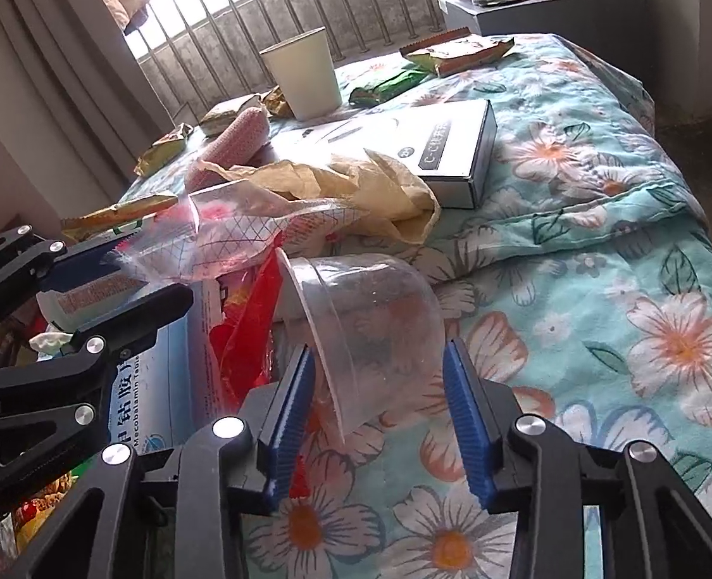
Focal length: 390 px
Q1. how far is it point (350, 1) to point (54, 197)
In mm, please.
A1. Roughly 1775mm

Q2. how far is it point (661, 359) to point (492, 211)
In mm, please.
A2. Roughly 119mm

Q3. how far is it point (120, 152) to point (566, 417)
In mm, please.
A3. Roughly 1501mm

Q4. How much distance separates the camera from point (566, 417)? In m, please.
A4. Roughly 0.137m

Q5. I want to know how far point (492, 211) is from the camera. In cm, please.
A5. Roughly 20.1cm

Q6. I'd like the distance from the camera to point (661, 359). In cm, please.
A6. Roughly 12.9cm

